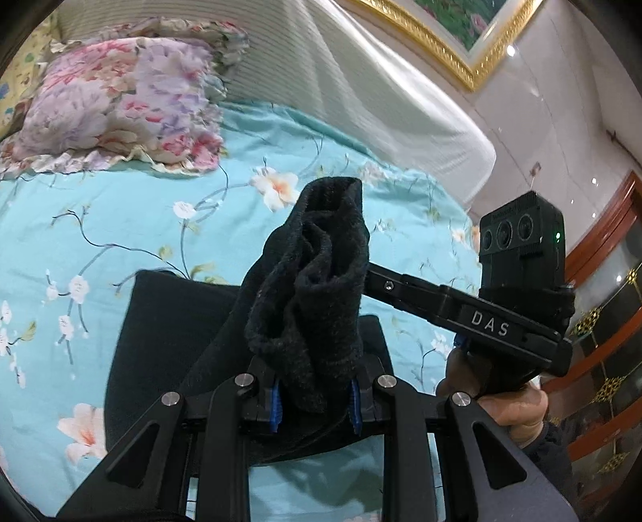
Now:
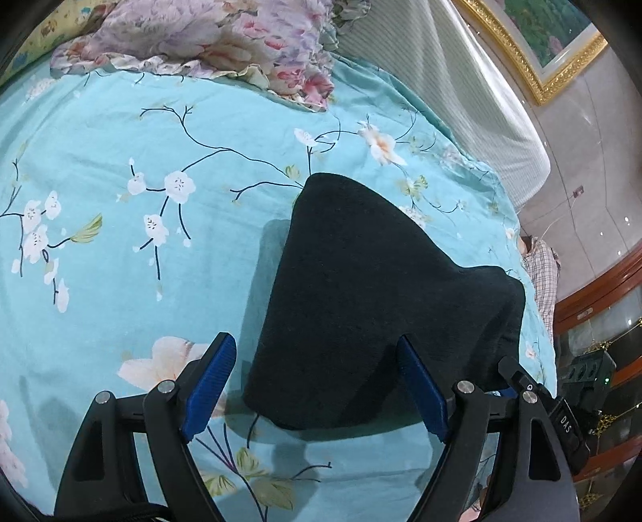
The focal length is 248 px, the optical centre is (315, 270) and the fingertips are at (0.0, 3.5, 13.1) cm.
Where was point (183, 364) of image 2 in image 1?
[92, 422]
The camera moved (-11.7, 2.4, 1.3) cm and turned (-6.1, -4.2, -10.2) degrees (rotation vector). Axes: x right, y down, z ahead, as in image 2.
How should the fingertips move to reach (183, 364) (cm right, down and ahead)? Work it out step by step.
Same point in image 1: (92, 422)
Lens distortion: too large to triangulate
Depth by eye ≈ 11.8 cm
Right of the camera ≈ -7.4 cm
Down from the camera ≈ 5.3 cm
From the fingertips = (right, down, depth) − fingertips = (-7.4, 5.3, 11.8) − (0.0, 3.5, 13.1) = (-7.4, 1.8, -1.3) cm
Between the fingers? no
